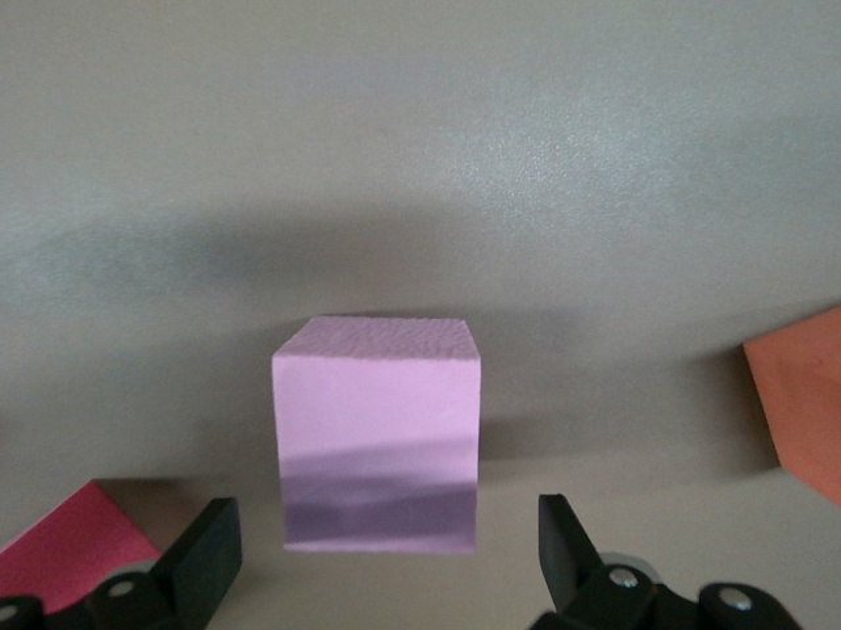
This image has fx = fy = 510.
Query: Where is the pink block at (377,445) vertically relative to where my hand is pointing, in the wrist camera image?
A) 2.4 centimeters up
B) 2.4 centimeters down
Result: A
